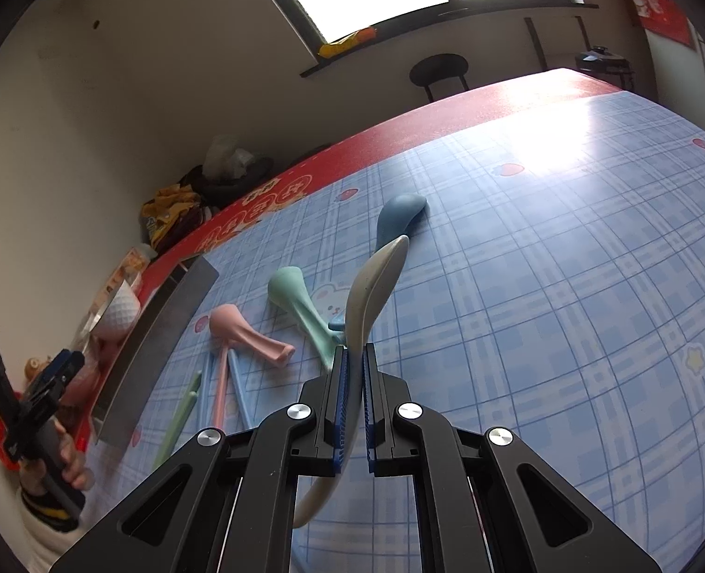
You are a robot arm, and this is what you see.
The segment joining the cream spoon at (372, 285) and the blue spoon at (397, 216) has a length of ten centimetres.
The segment joining the spot at pixel (165, 136) and the spot at pixel (545, 192) has a length of one hundred fifty-seven centimetres.
The segment joining the spot at pixel (423, 452) and the spot at pixel (327, 175) has a length of forty-one centimetres.
The segment joining the spot at pixel (195, 294) and the spot at pixel (468, 352) has a length of thirty-two centimetres.
The camera is separated from the blue spoon at (397, 216) by twenty-one centimetres.
